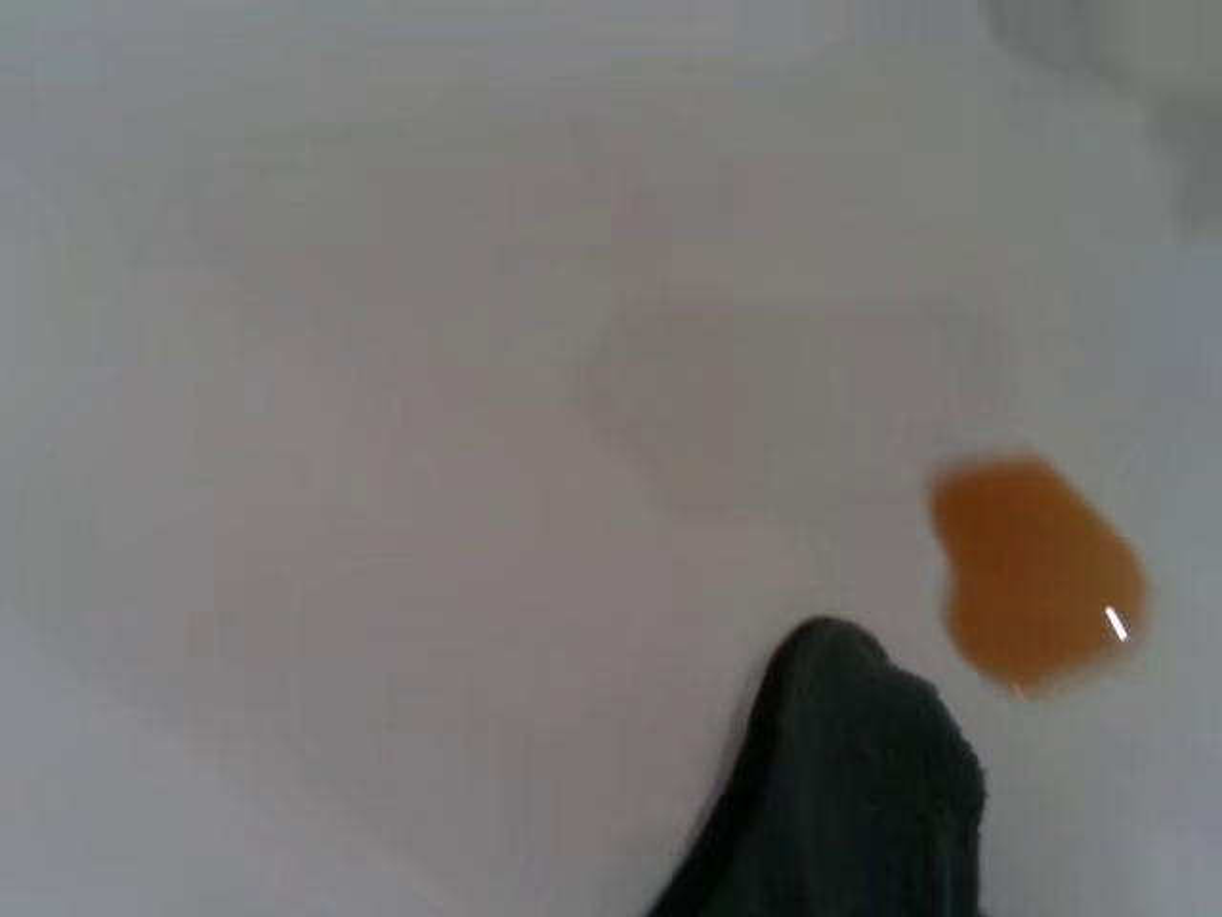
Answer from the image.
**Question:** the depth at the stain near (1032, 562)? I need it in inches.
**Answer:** 10.4 inches

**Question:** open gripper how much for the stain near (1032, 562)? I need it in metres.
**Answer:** 0.043 metres

